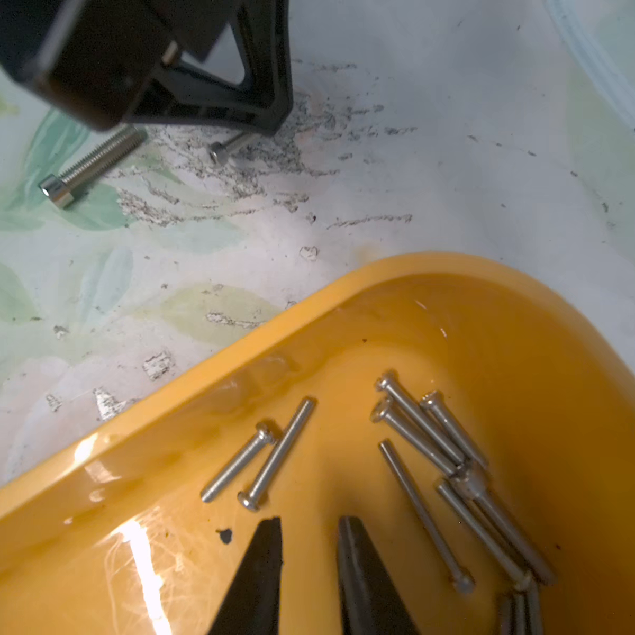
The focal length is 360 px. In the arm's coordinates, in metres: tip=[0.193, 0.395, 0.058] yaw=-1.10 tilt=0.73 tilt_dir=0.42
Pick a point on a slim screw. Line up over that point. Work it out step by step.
Slim screw: at (251, 497)
Going straight down, the gripper lands at: (297, 503)
Gap right in the image ≈ -0.017 m
Gap up in the image ≈ 0.003 m
Image right, in the arm's axes = (cos(yaw), sin(yaw)) = (cos(-1.10), sin(-1.10)) = (0.454, -0.891)
Image up, in the arm's axes = (-sin(yaw), cos(yaw)) = (0.891, 0.454)
Move = gap right · image right + gap up · image up = -0.017 · (0.454, -0.891) + 0.003 · (0.891, 0.454) = (-0.005, 0.017) m
Target = tip + move = (0.193, 0.395) + (-0.005, 0.017) = (0.188, 0.412) m
Distance to move = √((-0.005)² + 0.017²) = 0.018 m
Already lined up (within 0.02 m)? 0.018 < 0.02, so yes
